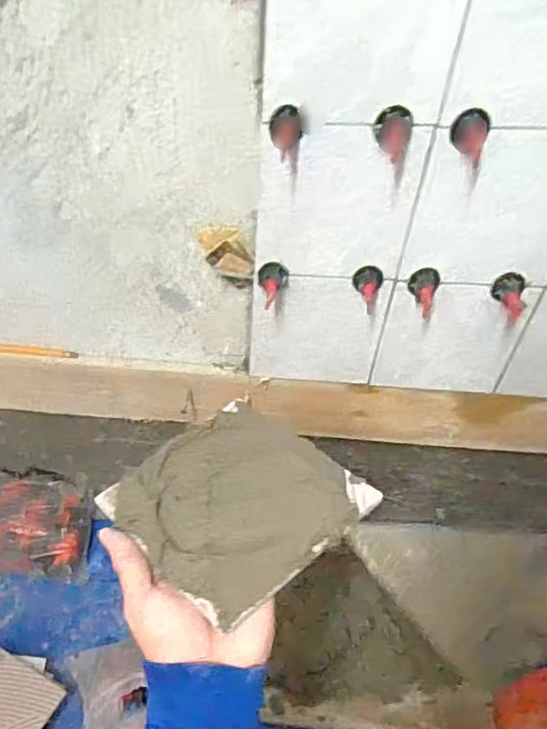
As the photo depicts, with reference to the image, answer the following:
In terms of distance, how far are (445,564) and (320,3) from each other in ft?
1.418

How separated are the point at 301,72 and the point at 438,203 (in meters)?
0.175

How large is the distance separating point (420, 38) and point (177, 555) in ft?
1.451

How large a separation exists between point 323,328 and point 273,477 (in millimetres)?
351

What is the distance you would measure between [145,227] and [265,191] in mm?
145

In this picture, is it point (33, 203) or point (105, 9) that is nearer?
point (105, 9)

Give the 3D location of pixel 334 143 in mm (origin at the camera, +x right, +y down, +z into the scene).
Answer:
(48, -187, 588)

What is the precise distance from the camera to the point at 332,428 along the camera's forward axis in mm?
831

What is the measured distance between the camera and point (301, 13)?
0.530 meters

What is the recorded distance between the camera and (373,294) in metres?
0.689

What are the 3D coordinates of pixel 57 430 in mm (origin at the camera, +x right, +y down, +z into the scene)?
(-365, 114, 942)

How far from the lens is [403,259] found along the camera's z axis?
2.182 feet

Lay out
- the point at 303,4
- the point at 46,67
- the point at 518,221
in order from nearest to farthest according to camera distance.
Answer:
the point at 303,4 < the point at 46,67 < the point at 518,221

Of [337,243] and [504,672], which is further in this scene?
[337,243]

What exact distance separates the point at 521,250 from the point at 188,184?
340 millimetres

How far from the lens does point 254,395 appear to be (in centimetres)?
79.9

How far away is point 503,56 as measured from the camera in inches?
21.62

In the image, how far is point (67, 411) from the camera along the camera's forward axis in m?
0.839

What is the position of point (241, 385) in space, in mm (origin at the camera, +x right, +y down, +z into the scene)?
(-47, 34, 794)

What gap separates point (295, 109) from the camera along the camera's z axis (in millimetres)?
572

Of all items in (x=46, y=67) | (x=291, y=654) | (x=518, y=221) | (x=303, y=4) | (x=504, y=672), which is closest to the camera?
(x=504, y=672)

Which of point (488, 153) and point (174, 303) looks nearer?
point (488, 153)

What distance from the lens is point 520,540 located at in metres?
0.376
